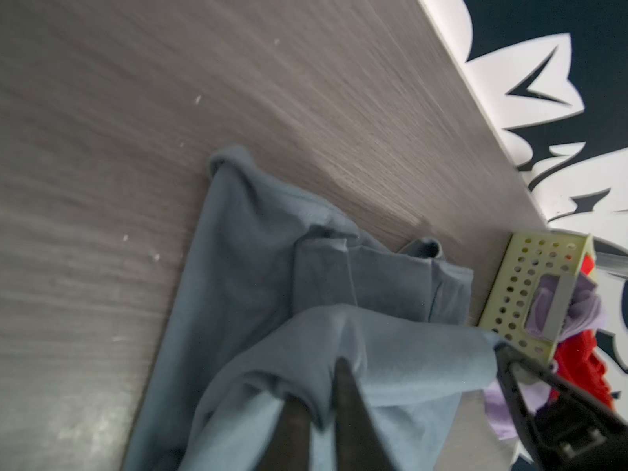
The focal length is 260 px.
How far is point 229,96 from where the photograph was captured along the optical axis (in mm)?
134

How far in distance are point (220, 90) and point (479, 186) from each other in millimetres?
309

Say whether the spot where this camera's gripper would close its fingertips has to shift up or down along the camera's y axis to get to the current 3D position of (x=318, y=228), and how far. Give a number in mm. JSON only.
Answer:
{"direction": "up", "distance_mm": 52}

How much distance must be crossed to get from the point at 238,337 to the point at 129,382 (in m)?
0.052

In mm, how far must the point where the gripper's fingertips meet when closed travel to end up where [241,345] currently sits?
72

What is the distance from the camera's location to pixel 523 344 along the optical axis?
1.056ft

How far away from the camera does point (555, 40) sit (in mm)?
237

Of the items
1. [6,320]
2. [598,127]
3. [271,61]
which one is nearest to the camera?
[6,320]

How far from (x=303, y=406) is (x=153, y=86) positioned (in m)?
0.132

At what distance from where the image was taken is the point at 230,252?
0.143m

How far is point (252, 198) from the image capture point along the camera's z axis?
0.470ft

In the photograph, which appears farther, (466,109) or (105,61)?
(466,109)

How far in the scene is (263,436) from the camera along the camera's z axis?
0.386 ft

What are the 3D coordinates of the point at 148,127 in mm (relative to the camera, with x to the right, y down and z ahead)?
(-73, -45, 117)

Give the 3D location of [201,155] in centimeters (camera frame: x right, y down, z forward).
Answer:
(-5.6, -3.8, 13.1)

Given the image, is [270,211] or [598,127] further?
[598,127]

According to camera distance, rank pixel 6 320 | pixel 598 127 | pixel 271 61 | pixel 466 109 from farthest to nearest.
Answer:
1. pixel 598 127
2. pixel 466 109
3. pixel 271 61
4. pixel 6 320

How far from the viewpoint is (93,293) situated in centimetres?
11.6

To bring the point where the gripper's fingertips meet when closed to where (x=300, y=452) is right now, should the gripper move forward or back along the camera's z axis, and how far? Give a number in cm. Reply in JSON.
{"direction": "back", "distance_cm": 3.6}

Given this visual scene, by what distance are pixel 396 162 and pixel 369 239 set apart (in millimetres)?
68

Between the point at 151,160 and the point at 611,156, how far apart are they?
523mm

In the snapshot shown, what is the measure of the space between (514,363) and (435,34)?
0.268 m

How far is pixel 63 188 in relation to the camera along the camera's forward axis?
105 mm

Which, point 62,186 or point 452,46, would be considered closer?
point 62,186

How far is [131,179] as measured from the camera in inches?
4.61

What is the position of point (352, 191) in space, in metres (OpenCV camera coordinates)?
(0.029, -0.031, 0.194)

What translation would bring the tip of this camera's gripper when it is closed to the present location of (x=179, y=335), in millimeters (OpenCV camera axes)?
(-69, -1, 40)
